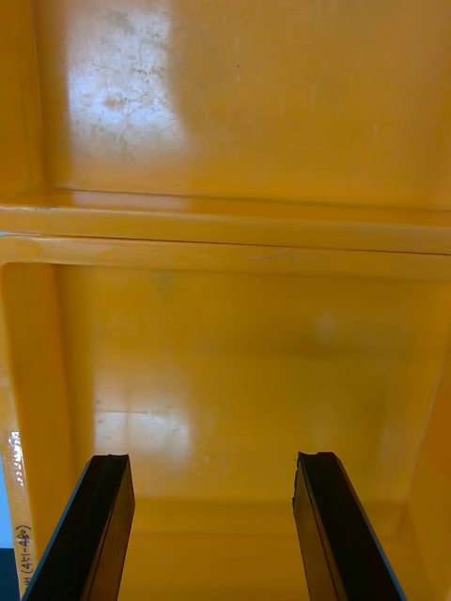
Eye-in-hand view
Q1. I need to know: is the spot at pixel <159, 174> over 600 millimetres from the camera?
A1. No

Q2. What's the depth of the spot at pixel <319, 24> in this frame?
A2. 221 millimetres

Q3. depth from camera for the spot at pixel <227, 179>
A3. 246 millimetres

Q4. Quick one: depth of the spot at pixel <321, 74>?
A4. 229 millimetres

